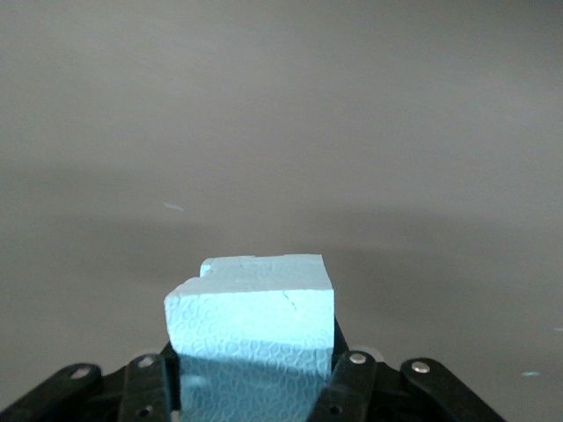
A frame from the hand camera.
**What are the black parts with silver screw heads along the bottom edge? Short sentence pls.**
They're the fingers of the gripper.

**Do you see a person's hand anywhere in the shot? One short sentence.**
No, there's no hand in view.

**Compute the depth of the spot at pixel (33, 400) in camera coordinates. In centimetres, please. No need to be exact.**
approx. 9cm

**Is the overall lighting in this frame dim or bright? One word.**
Dim

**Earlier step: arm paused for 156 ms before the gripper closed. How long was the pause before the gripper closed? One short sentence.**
The arm paused for 156 ms.

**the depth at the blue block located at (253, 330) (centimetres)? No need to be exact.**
approx. 12cm

